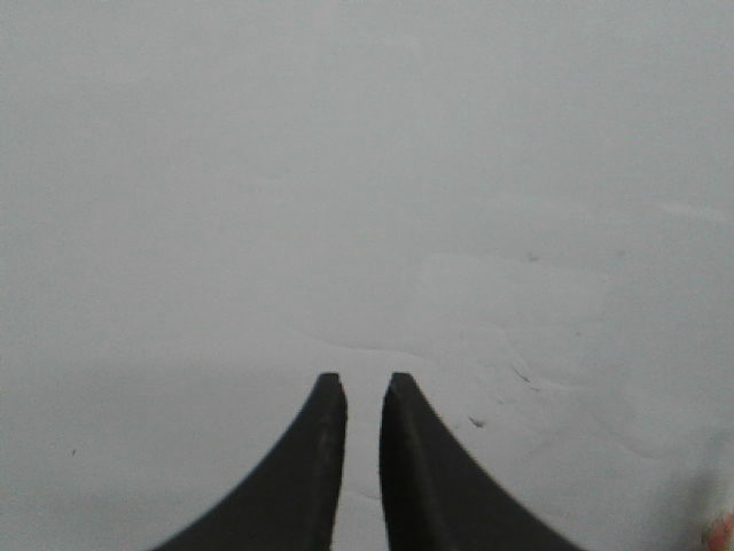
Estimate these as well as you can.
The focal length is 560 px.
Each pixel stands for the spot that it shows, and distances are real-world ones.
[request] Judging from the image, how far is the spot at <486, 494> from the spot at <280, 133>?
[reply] 15.4 centimetres
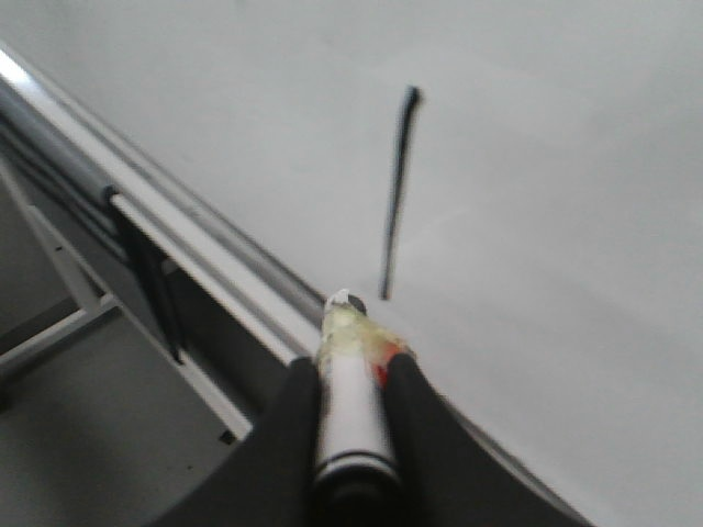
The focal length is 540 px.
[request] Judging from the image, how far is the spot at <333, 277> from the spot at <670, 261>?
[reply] 14.2 centimetres
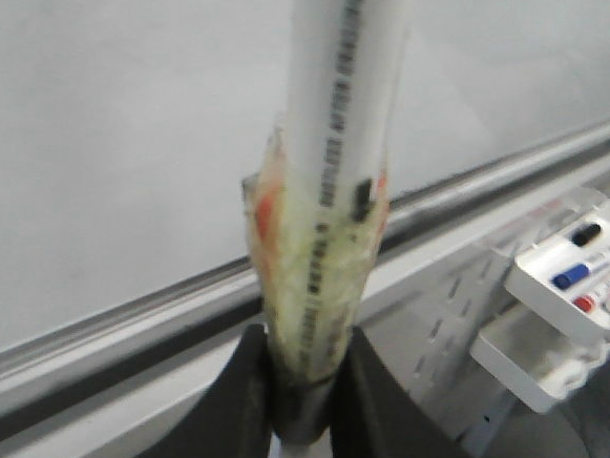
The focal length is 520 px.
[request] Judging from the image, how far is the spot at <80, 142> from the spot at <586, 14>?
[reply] 25.1 centimetres
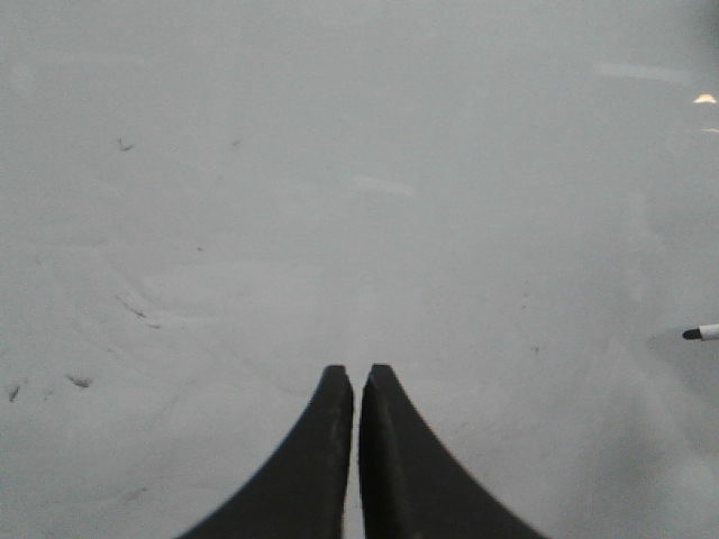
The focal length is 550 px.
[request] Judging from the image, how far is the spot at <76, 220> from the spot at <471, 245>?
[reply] 13.5 centimetres
